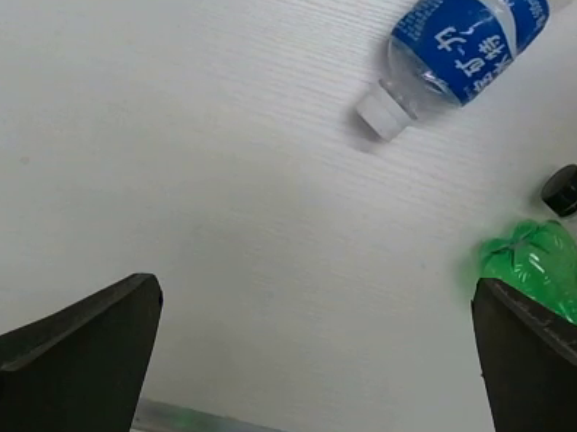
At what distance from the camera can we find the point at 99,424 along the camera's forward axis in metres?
0.117

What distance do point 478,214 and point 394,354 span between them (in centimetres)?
10.7

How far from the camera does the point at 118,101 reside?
35.2cm

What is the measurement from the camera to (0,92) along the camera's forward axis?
0.350 metres

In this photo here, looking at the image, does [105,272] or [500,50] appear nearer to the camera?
[500,50]

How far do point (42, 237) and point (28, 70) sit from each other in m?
0.100

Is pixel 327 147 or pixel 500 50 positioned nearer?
pixel 500 50

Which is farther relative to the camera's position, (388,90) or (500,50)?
(388,90)

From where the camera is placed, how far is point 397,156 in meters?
0.359

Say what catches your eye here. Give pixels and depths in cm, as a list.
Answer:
- blue-label bottle [477,24]: 28.7 cm

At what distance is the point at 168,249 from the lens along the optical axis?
36.2cm

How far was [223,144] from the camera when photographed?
0.356 m

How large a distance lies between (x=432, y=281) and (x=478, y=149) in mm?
91

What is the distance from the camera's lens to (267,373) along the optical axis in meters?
0.371

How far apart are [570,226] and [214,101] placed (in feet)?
0.760

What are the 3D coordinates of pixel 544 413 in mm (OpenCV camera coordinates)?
(44, 34, 95)

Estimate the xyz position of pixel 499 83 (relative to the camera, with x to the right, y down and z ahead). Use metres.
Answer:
(0.134, -0.085, 0.356)

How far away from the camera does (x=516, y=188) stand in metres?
0.363
